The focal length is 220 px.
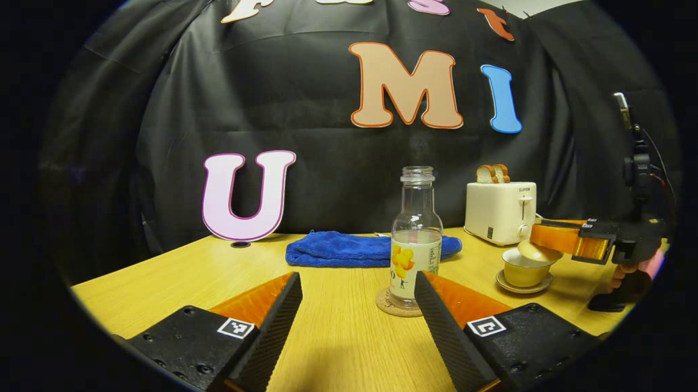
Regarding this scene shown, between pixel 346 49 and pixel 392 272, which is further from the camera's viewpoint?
pixel 346 49

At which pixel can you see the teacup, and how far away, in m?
[524, 270], 0.185 m

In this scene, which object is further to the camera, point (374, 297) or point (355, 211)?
point (355, 211)

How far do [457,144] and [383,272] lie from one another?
485 mm

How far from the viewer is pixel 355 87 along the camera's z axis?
0.536 metres

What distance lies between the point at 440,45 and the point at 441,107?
28.5cm

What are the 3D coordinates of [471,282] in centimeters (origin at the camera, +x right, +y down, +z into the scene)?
(17.6, 14.9, 26.1)

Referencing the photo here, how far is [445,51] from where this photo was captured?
20.67 inches

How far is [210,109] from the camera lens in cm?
50.1

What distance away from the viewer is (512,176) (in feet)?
1.921

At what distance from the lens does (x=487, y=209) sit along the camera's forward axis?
43.4cm

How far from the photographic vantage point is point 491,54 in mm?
525

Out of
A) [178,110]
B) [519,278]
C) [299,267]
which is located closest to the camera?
[519,278]

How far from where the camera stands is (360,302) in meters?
0.255

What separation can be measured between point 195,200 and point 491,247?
770mm

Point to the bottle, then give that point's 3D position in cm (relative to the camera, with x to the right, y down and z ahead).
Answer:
(416, 239), at (6.6, 4.9, 20.5)

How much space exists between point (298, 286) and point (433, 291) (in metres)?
0.091

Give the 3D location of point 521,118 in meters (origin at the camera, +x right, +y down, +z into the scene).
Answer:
(0.623, -0.306, 0.557)

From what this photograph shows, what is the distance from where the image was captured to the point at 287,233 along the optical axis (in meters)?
0.614
